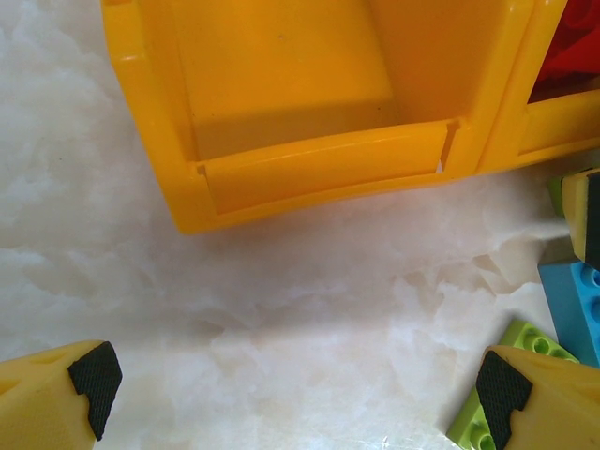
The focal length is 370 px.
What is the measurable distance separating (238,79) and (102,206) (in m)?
0.084

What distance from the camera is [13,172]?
15.7 centimetres

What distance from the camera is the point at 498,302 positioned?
0.176 meters

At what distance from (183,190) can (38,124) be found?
0.301 feet

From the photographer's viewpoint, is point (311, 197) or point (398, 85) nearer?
point (311, 197)

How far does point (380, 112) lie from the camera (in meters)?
0.180

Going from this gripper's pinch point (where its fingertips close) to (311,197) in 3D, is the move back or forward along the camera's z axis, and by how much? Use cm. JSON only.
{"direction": "forward", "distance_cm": 4.5}

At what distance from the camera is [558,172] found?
0.628 feet

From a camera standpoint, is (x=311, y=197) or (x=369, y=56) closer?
(x=311, y=197)

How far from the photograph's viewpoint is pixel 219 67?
0.567ft

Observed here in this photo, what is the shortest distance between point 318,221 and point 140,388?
0.104 meters

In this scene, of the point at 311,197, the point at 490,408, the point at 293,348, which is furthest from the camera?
the point at 293,348

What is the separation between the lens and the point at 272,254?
6.53 inches

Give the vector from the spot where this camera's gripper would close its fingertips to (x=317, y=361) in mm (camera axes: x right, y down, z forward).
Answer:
(10, 24, 68)

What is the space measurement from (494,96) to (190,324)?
0.146m

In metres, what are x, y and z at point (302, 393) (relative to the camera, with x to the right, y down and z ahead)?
(0.004, 0.071, 0.159)

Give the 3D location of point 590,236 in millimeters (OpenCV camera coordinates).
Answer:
(116, 3, 143)

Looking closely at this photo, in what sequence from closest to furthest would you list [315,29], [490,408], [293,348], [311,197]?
[490,408]
[311,197]
[293,348]
[315,29]

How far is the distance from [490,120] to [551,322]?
11.1 centimetres

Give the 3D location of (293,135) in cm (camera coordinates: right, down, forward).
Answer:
(0.0, -4.3, 17.3)

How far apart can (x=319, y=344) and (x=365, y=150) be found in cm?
8.6

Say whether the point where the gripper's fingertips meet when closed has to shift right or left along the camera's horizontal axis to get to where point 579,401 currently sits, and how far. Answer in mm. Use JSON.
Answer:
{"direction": "right", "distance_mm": 49}

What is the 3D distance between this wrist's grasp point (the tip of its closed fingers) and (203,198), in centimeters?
6.4

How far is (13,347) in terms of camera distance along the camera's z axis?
14.7 cm

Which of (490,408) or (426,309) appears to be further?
(426,309)

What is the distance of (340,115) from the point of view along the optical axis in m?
0.177

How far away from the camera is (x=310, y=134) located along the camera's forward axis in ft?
0.570
